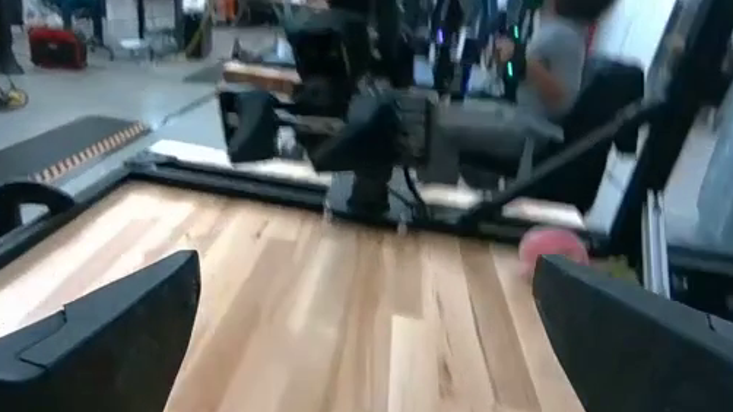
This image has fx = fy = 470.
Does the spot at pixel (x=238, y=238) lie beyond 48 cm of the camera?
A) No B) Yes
B) Yes
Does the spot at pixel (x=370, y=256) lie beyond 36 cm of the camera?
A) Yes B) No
A) Yes
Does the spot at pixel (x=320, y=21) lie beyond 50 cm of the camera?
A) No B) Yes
A) No
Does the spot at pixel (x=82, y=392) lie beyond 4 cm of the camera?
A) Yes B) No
A) Yes
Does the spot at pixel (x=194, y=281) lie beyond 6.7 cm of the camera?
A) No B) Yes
B) Yes
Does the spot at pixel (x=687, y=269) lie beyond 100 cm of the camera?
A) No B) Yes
A) No
